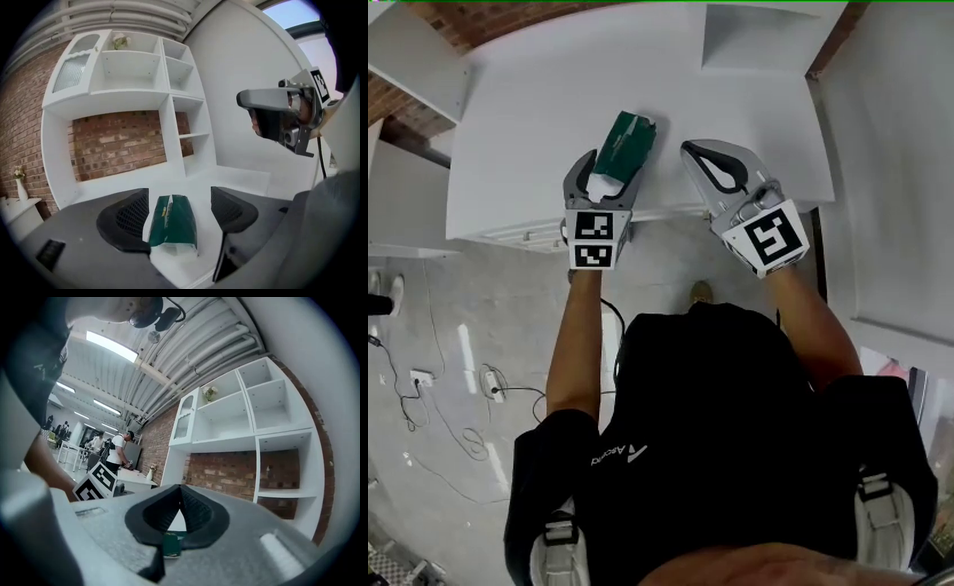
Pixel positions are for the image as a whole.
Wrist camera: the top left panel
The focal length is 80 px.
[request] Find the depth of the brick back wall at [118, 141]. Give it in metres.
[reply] 0.557
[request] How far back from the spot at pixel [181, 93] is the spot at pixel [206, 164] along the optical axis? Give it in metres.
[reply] 0.175
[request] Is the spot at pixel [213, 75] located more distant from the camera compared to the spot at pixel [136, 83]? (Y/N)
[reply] Y
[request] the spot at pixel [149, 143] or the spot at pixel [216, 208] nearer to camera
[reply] spot at pixel [216, 208]
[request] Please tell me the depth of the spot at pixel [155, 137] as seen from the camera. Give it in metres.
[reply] 0.711
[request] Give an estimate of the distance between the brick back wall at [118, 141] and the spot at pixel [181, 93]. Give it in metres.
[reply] 0.565
